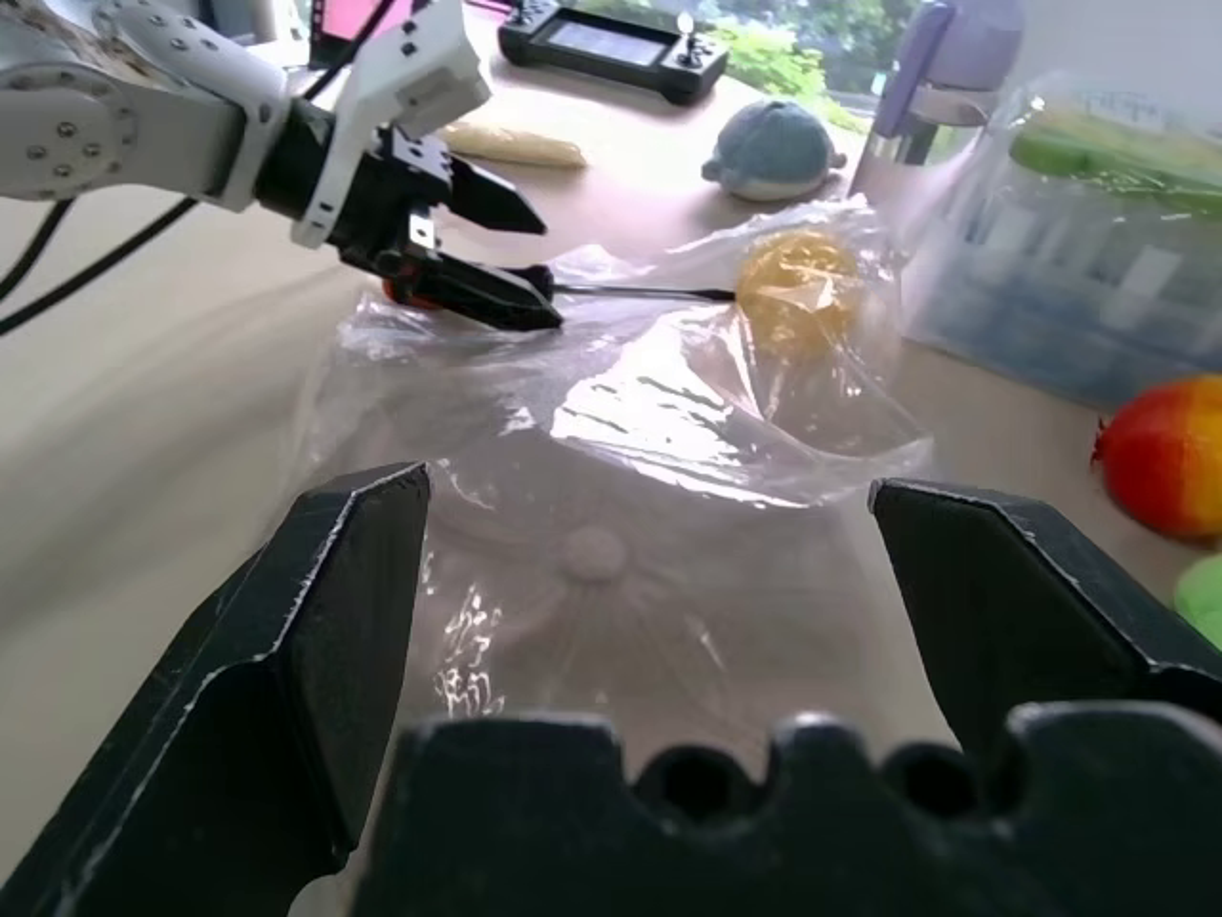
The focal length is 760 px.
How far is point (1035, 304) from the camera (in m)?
0.375
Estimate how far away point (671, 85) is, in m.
0.651
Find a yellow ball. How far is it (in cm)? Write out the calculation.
Position in the image: (799, 291)
Edge pixels: (740, 308), (860, 281)
Apparent size = √((860 − 740)² + (308 − 281)²) = 123 px
True size ≈ 6.1 cm
Depth = focal length × true size / apparent size = 760 × 6.1 / 123 = 37.7 cm
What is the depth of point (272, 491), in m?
0.289
